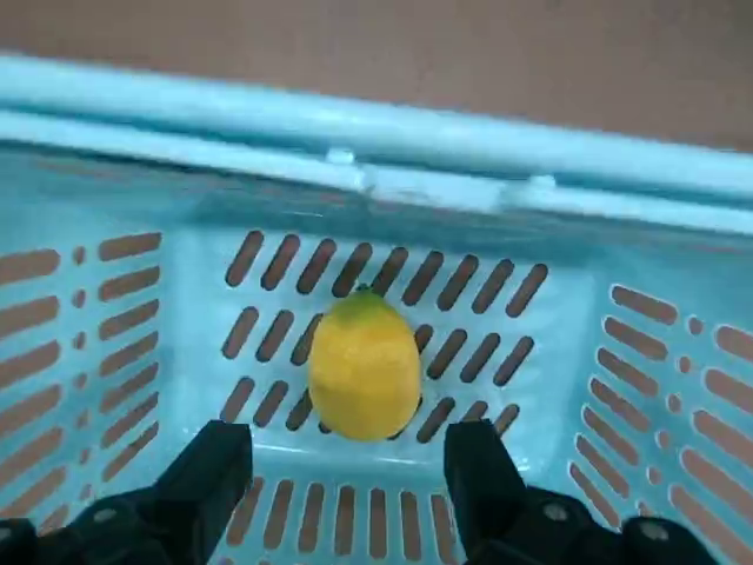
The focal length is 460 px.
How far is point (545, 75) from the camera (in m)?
0.26
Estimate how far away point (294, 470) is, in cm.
29.4
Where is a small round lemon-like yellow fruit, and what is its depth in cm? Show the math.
Pixel: (364, 367)
Edge pixels: (361, 286), (367, 440)
Size in pixels = √((367 - 361)² + (440 - 286)²) = 154 px
Physical size ≈ 8.5 cm
Depth = focal length · physical size / size in pixels = 460 · 8.5 / 154 = 25.4 cm
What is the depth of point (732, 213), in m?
0.10
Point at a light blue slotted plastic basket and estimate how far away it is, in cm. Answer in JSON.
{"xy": [354, 130], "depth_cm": 9.4}
